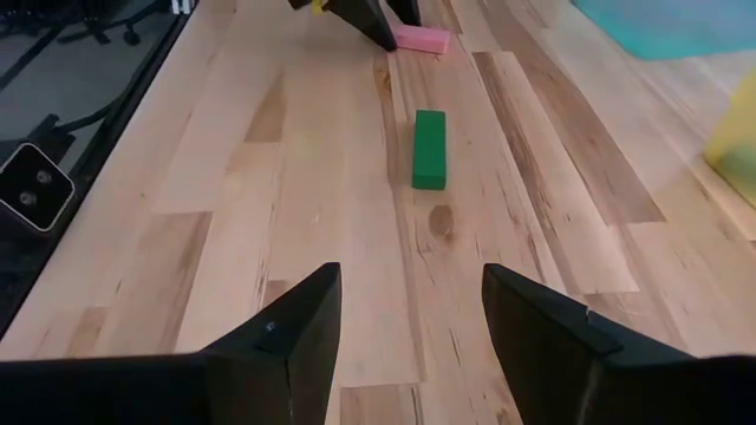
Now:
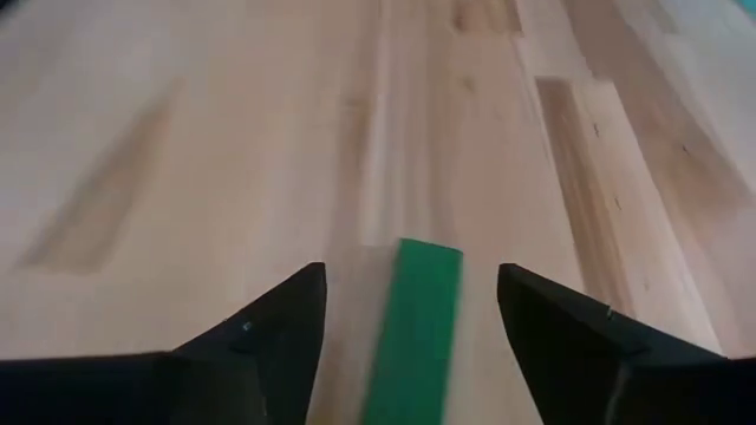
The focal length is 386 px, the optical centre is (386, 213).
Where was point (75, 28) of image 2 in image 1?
[211, 51]
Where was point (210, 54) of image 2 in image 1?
[294, 57]
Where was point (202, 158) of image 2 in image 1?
[310, 99]
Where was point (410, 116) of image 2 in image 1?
[409, 74]
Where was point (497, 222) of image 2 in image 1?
[460, 110]
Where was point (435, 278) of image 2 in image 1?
[435, 122]
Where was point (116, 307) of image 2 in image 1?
[294, 153]
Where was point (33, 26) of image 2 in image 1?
[188, 53]
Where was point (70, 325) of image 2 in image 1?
[276, 160]
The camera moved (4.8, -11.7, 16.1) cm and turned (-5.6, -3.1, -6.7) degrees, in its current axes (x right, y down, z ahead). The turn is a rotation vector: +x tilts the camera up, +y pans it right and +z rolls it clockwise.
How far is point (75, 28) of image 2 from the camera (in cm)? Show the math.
Same point in image 1: (211, 51)
Lens distortion: small
Corrected for the turn = (211, 51) rotated by (5.6, 3.1, 6.7) degrees = (250, -10)
Shift in x = 250 − 75 = 175 px
Pixels from centre = 250 − 386 = -136 px
Depth = (focal length × move right − pixels from centre × move ahead) ÷ shift = (386 × 4.8 − (-136) × 16.1) ÷ 175 = (1852.8 − (-2189.6)) ÷ 175 = 4042.4 ÷ 175 = 23.1 cm
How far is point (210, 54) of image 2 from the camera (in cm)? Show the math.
Same point in image 1: (294, 57)
Lens distortion: small
Corrected for the turn = (294, 57) rotated by (5.6, 3.1, 6.7) degrees = (334, 4)
Shift in x = 334 − 210 = 124 px
Pixels from centre = 334 − 386 = -52 px
Depth = (focal length × move right − pixels from centre × move ahead) ÷ shift = (386 × 4.8 − (-52) × 16.1) ÷ 124 = (1852.8 − (-837.2)) ÷ 124 = 2690 ÷ 124 = 21.7 cm
